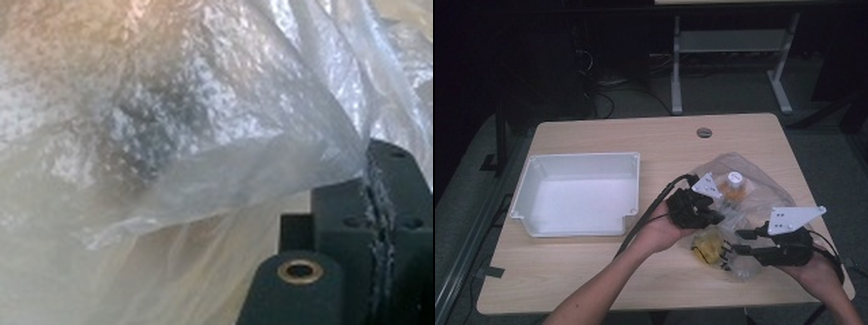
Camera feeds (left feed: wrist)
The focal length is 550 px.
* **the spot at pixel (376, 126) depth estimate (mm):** 146
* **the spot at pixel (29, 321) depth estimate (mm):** 219
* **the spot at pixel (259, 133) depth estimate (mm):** 129
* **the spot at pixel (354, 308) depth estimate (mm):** 80
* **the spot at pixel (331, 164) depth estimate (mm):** 113
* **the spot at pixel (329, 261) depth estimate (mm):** 75
